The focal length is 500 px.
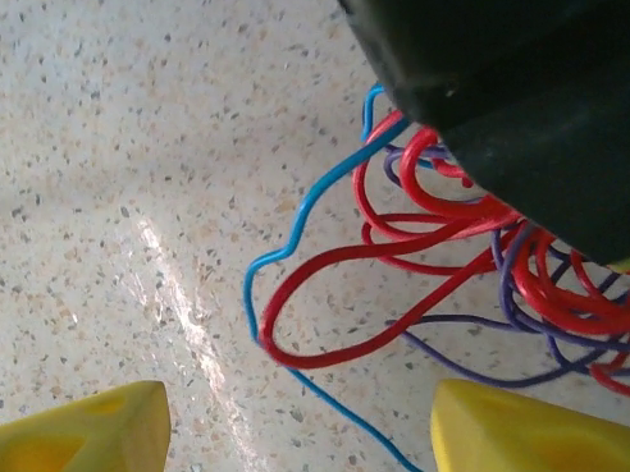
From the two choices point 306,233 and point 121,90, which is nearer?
point 306,233

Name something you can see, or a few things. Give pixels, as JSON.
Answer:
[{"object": "cables", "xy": [430, 228]}]

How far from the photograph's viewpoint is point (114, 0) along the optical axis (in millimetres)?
185

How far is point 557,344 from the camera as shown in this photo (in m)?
0.141

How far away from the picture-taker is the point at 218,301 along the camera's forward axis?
16.4cm

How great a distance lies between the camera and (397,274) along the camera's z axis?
0.153 metres

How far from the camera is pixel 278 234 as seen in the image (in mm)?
162

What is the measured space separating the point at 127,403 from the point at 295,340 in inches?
3.22

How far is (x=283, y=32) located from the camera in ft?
0.551

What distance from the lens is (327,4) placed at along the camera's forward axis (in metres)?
0.165

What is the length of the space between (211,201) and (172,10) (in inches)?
2.92

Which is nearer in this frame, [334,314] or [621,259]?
[621,259]

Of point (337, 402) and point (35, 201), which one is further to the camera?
point (35, 201)

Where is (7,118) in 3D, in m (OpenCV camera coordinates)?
(-0.122, -0.047, 0.191)

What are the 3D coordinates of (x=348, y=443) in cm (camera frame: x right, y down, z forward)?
(1.0, 6.2, 15.1)

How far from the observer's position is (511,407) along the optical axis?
0.079 meters

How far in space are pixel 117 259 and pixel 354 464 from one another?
10.3 cm
